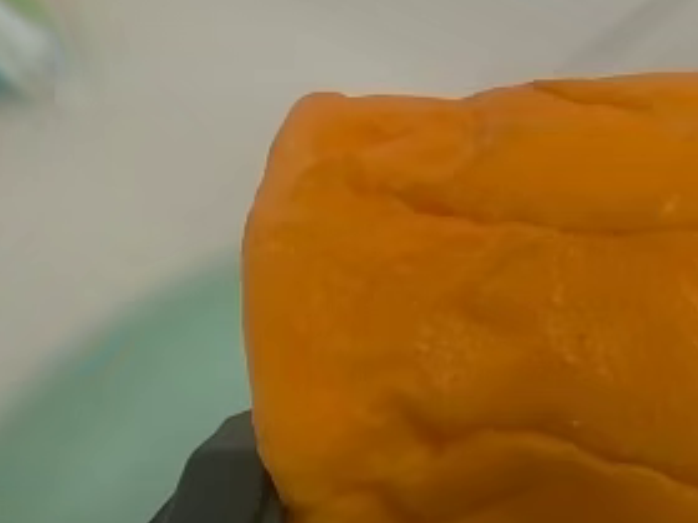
Q1. How far from the camera would you say the surface at column 686, row 305 is? Roughly is fine. Reply in plain English.
A1. It's 70 millimeters away.

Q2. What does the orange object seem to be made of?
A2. It seems to be made of something soft and smooth, like rubber or foam, with creases in it.

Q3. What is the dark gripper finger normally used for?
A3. Gripping and holding things

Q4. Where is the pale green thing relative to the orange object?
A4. The pale green thing is next to the orange object, behind it and to its lower left.

Q5. what is distance of the spot at pixel column 577, row 379 to the camera
Roughly is fine. Reply in plain English.
A5. Approximately 69 millimeters.

Q6. depth of the surface at column 437, row 155
Roughly is fine. Reply in plain English.
A6. That's 81 millimeters.

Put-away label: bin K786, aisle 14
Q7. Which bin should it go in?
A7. Bin K786

